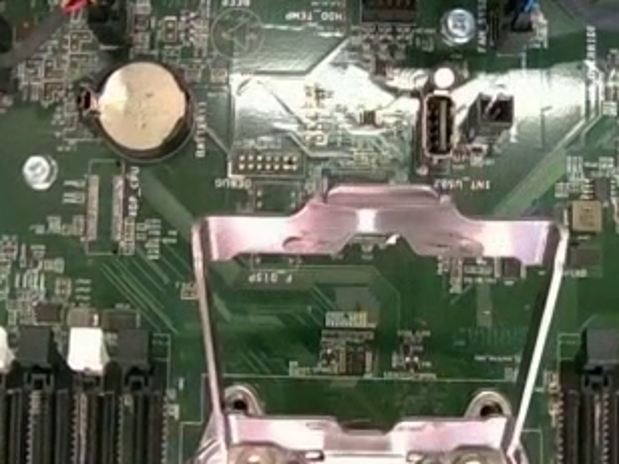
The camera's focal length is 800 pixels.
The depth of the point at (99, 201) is 7.2 in.
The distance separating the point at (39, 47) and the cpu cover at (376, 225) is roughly 3.2 in.
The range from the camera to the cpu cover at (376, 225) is 6.7 in.
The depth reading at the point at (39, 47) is 6.8 in.
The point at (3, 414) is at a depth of 6.8 in.
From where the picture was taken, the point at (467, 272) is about 7.0 in away.
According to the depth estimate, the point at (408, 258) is 6.8 in from the camera.
